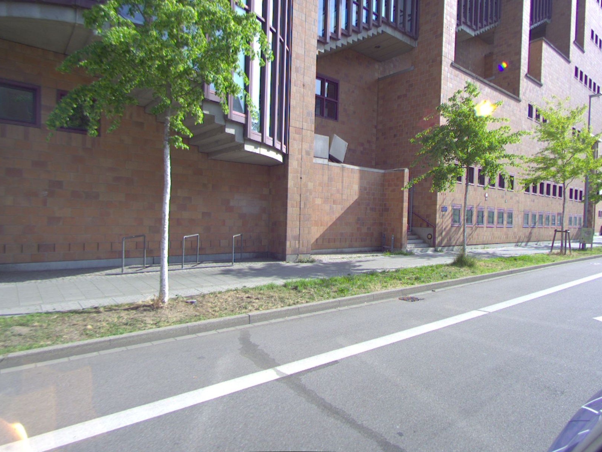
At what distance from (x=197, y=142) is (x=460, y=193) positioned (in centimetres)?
1291

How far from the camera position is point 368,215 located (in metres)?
15.3

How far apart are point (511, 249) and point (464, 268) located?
9.15 meters

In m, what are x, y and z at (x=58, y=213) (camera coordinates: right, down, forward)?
(-5.59, -0.28, 8.47)

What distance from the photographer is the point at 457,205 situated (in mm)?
17751

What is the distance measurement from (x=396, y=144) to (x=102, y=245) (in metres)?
14.1

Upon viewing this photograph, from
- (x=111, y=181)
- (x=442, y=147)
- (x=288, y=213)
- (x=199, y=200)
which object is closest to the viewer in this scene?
(x=111, y=181)

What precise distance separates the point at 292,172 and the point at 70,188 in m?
5.92

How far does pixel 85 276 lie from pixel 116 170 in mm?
2726

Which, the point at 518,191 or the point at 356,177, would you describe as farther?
the point at 518,191

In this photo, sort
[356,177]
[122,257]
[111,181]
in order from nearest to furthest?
[122,257] → [111,181] → [356,177]

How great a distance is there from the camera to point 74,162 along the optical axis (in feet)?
28.3

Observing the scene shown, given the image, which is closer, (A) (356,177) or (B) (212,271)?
(B) (212,271)

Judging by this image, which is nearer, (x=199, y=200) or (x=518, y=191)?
(x=199, y=200)

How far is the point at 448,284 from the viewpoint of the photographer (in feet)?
31.6

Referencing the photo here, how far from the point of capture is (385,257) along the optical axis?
13321mm

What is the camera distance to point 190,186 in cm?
1046

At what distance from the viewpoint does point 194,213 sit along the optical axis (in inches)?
417

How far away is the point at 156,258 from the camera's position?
9.94m

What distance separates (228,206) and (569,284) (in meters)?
9.42

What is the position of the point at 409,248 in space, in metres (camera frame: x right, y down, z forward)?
(4.46, 0.87, 15.44)

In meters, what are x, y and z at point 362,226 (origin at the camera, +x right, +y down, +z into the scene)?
(2.46, 0.04, 15.08)

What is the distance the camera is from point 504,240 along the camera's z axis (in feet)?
69.2
